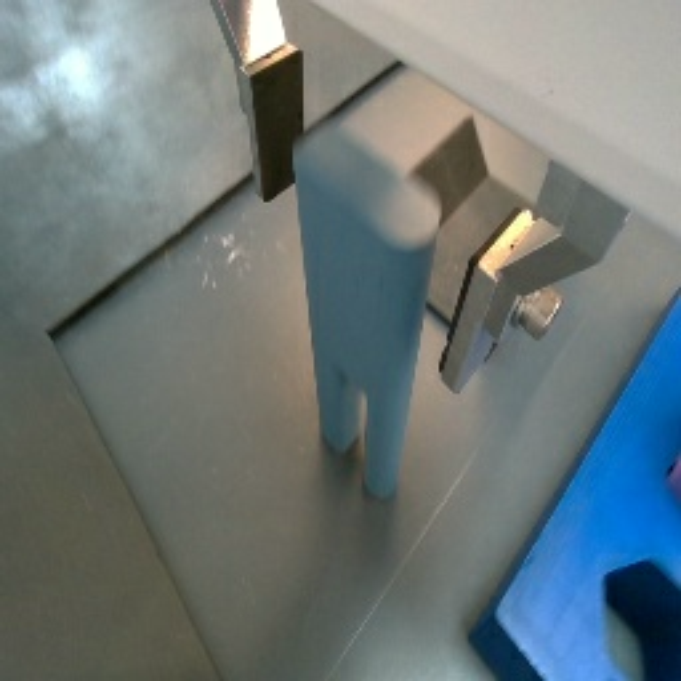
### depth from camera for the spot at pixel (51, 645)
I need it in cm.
Depth: 16.4 cm.

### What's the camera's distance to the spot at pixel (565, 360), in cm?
I'd say 27.6 cm.

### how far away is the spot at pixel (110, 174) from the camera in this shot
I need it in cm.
Around 30.9 cm.

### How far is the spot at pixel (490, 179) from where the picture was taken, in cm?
About 34.8 cm.

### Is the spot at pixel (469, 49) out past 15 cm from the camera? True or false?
false

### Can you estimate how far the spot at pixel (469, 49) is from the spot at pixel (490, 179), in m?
Approximately 0.309 m.

